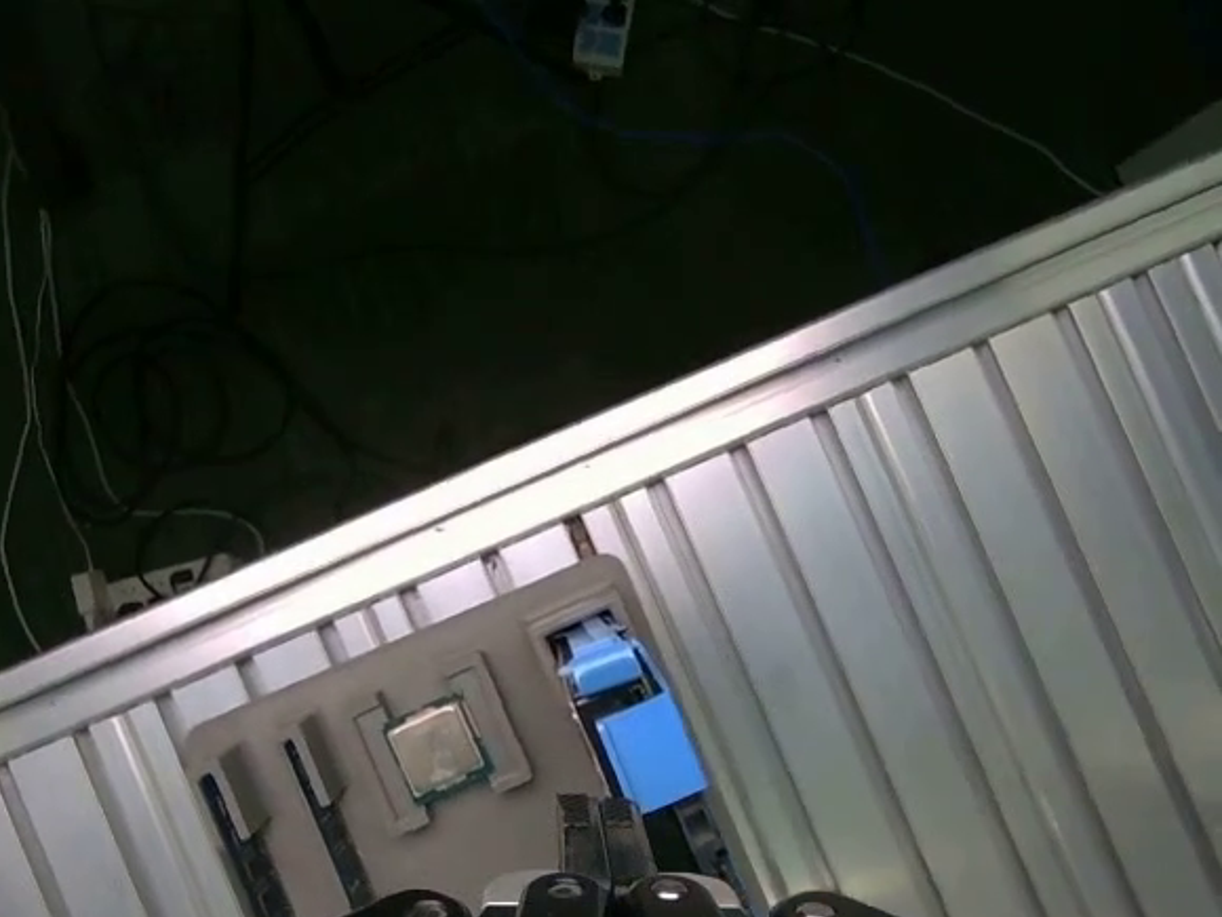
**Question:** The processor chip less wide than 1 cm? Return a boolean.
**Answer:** false

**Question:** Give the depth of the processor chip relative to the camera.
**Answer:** 34.7 cm

